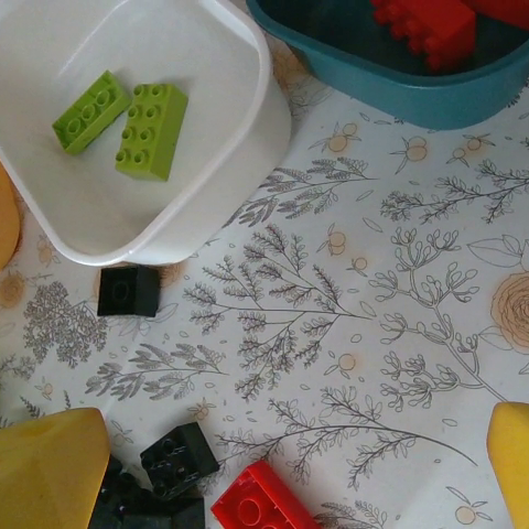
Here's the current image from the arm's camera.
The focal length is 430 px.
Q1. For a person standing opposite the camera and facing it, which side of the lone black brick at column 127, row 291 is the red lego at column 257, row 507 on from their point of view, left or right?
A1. left

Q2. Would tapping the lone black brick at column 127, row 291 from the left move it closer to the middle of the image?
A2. yes

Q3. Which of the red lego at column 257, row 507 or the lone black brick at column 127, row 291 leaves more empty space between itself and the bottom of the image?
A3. the lone black brick

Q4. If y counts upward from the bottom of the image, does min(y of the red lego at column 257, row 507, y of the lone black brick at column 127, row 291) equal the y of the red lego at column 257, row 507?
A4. yes

